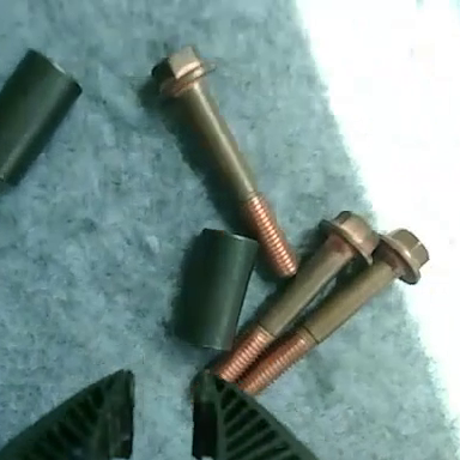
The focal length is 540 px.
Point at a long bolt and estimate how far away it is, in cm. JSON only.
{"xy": [181, 72], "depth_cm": 14.9}
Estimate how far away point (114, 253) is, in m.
0.165
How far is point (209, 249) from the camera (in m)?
0.159
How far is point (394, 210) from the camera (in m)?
0.182
